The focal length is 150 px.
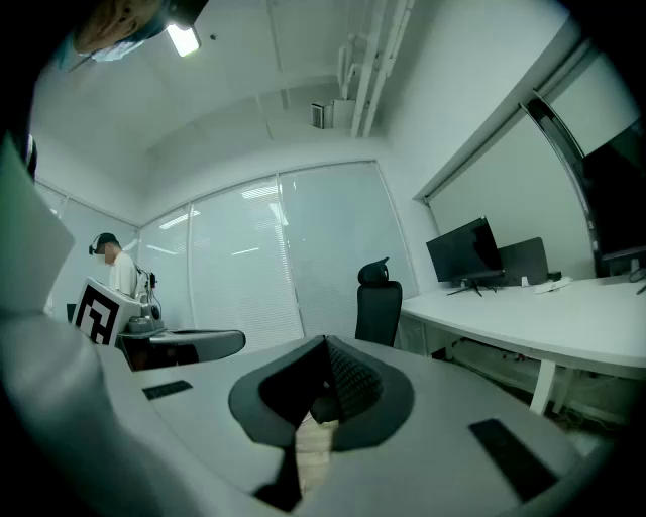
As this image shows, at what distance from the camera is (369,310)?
1034mm

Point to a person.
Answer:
(119, 272)

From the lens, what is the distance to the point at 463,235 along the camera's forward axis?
847mm

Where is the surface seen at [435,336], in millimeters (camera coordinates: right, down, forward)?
(1208, 848, 1346)

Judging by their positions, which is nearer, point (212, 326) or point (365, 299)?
point (365, 299)

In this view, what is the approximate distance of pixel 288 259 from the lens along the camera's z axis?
150.1cm

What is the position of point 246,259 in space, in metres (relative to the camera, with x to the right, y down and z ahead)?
(-0.815, -0.001, 1.495)

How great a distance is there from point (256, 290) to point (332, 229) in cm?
98.5

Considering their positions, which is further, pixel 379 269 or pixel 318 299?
pixel 318 299

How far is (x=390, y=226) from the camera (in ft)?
5.146

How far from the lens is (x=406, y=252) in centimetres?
151.8

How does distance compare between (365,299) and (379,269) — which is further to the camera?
(365,299)

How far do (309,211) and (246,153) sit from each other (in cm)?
133.0

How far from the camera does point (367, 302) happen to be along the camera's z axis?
42.70 inches

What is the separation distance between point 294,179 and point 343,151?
755 millimetres

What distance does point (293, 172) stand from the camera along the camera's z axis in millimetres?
1688

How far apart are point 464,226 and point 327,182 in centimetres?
141.9

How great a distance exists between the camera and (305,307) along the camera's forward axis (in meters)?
1.418
